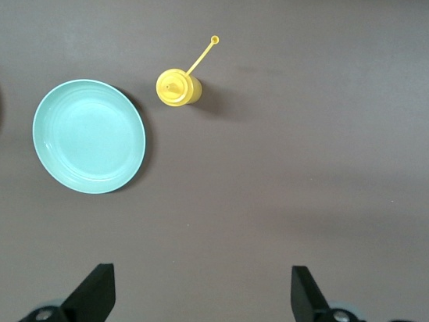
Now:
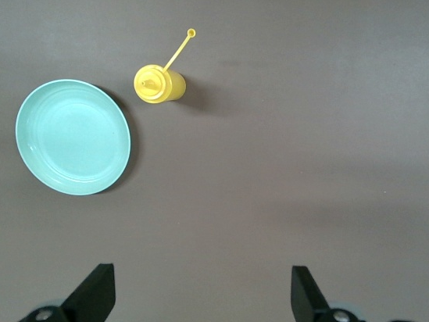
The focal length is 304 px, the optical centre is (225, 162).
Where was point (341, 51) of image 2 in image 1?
[355, 62]
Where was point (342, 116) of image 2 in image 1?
[353, 125]
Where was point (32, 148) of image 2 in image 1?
[48, 145]
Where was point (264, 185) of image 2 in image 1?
[274, 190]
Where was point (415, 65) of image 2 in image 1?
[426, 78]
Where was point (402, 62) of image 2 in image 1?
[414, 75]
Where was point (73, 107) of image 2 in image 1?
[90, 107]
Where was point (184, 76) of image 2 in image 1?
[200, 80]
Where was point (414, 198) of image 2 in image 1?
[421, 208]
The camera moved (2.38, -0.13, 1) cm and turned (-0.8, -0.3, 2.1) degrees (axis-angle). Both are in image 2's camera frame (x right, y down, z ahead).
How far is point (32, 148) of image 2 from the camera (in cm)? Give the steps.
In image 1: (48, 145)
Lens distortion: small
With the camera's turn undone = (48, 145) rotated by (0.8, 0.3, -2.1) degrees = (49, 147)
Shift in x = 49 - 32 = 17 px
Pixels from centre = 49 - 225 = -176 px
Depth = (focal length · move right - pixels from centre · move ahead) / shift = (304 · 2.38 - (-176) · 1) / 17 = (723.52 - (-176)) / 17 = 899.52 / 17 = 52.9 cm
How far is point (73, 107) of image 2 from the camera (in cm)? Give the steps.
In image 1: (90, 107)
Lens distortion: small
With the camera's turn undone = (90, 107) rotated by (0.8, 0.3, -2.1) degrees = (90, 108)
Shift in x = 90 - 73 = 17 px
Pixels from centre = 90 - 225 = -135 px
Depth = (focal length · move right - pixels from centre · move ahead) / shift = (304 · 2.38 - (-135) · 1) / 17 = (723.52 - (-135)) / 17 = 858.52 / 17 = 50.5 cm
